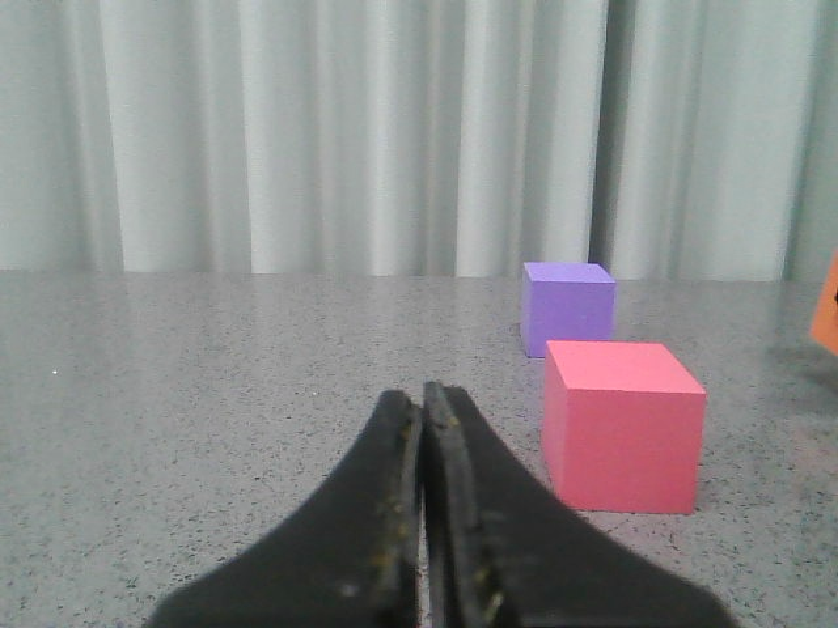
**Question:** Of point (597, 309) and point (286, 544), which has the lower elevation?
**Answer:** point (597, 309)

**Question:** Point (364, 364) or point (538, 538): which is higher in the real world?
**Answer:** point (538, 538)

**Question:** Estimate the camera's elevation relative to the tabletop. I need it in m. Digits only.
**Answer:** 0.174

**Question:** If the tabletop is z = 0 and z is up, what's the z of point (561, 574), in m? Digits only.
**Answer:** 0.132

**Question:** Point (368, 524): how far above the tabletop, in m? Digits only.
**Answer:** 0.130

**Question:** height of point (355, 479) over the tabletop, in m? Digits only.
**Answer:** 0.128

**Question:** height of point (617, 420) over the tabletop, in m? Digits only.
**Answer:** 0.046

